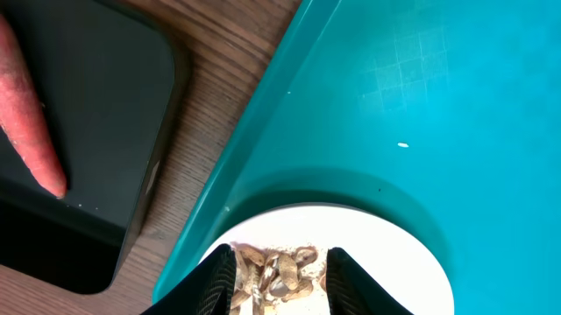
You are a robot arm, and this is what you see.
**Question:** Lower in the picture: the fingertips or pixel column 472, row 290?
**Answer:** Pixel column 472, row 290.

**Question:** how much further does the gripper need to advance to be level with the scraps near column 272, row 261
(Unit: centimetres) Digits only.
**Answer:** 7

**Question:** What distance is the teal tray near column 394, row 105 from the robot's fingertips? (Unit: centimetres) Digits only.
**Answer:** 12

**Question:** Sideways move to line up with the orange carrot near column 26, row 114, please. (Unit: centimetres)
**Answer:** left by 16

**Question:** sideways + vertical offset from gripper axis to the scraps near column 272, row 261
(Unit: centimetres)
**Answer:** left by 1, then down by 8

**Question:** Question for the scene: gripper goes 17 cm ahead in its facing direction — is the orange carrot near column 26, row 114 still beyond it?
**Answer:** No.

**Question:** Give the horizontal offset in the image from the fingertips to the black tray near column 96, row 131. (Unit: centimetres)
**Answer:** left by 12

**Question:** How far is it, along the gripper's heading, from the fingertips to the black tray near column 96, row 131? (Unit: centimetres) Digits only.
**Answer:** 11

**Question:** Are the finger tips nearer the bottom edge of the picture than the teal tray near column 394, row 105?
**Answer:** Yes.

